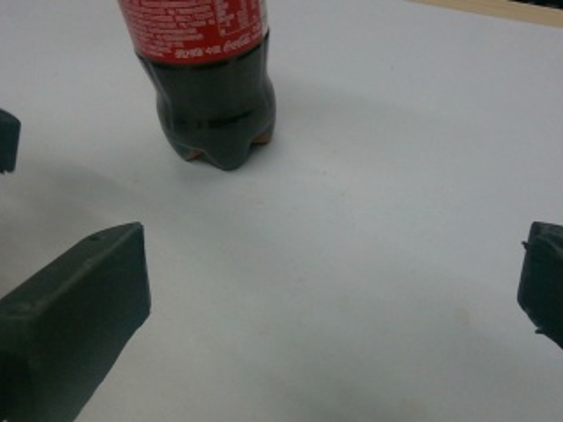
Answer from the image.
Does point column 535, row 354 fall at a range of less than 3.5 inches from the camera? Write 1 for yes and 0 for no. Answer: 0
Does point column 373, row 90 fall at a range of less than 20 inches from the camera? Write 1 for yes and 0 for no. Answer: 1
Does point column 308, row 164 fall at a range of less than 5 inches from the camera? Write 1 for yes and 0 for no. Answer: 0
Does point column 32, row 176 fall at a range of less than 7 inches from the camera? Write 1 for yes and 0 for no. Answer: 0
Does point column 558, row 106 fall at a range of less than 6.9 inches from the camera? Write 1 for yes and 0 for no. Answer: 0
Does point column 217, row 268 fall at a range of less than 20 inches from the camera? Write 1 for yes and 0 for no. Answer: 1
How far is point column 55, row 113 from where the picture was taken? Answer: About 10.2 inches.
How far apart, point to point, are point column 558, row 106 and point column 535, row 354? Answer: Best guess: 6.6 inches.
